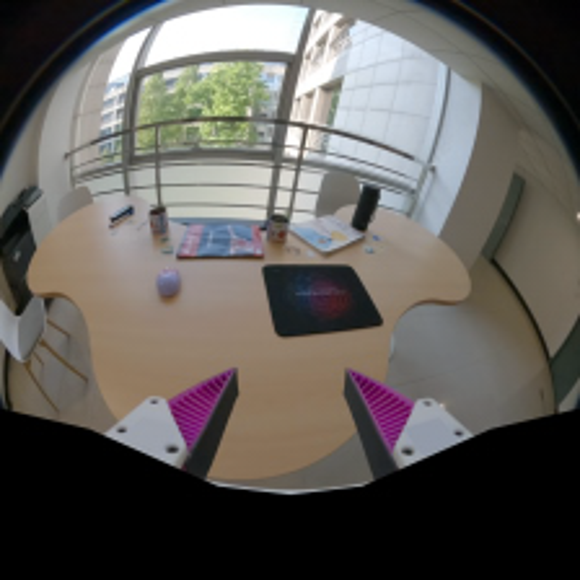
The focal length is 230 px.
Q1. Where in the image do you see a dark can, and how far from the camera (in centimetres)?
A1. (159, 226), 68 centimetres

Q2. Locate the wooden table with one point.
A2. (234, 350)

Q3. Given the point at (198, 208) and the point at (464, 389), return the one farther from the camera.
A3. The point at (198, 208)

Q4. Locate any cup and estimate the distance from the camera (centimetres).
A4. (278, 229), 72 centimetres

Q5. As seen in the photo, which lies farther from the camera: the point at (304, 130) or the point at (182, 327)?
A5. The point at (304, 130)

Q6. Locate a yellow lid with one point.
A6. Not found

